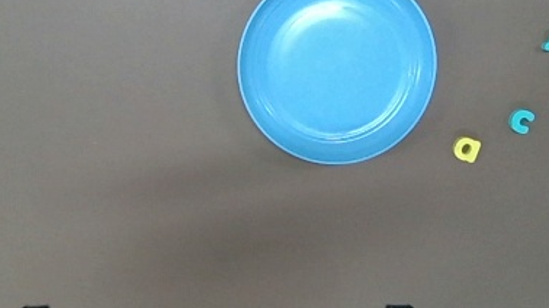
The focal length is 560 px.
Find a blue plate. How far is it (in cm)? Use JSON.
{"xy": [337, 66], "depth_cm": 57.4}
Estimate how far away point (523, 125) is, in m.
0.59
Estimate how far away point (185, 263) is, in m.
0.61
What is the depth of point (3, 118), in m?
0.59
